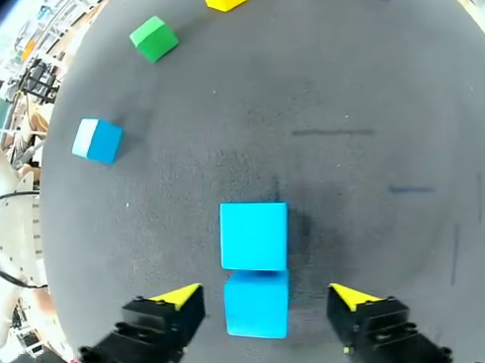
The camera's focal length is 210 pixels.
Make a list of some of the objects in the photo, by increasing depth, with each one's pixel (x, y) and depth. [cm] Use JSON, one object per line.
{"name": "blue cube", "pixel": [256, 304], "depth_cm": 8.7}
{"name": "blue cube", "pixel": [253, 236], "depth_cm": 8.8}

